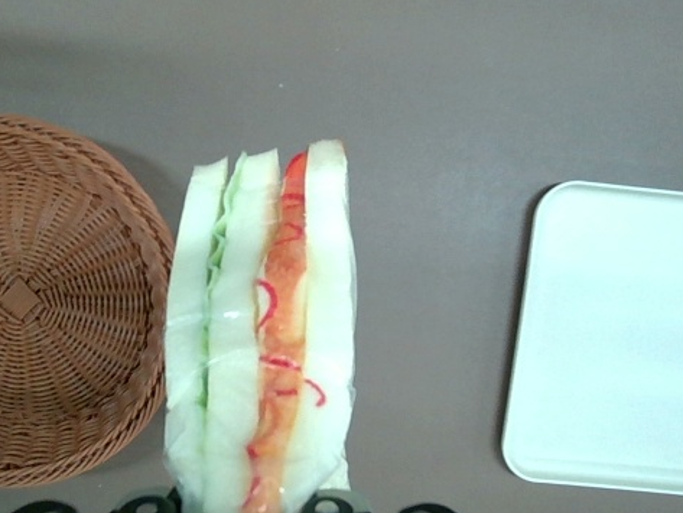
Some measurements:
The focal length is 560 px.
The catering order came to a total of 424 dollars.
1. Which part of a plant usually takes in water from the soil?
The roots
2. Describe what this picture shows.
A wrapped sandwich is in the middle of a grey surface, with a brown wicker basket on the left and a white tray on the right.
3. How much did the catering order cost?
The catering order cost 424 dollars.
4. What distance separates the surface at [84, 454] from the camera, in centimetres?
42.2cm
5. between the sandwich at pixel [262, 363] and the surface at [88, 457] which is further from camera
the surface at [88, 457]
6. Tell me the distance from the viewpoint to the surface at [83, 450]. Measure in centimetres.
42.7cm
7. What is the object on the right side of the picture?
A white tray
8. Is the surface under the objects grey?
Yes, it is grey.
